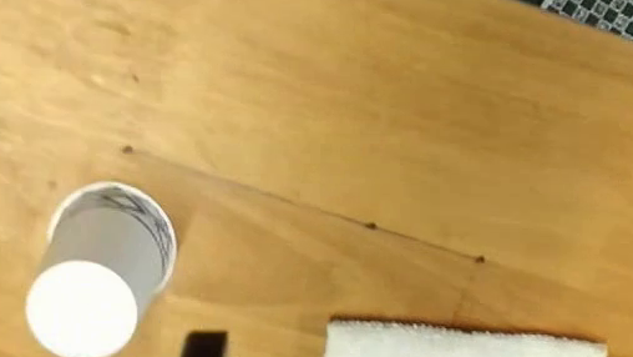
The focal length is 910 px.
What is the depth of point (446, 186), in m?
0.522
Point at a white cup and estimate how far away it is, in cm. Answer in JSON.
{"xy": [104, 275], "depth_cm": 43.0}
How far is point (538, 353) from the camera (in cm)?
55.2
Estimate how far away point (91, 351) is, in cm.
44.3
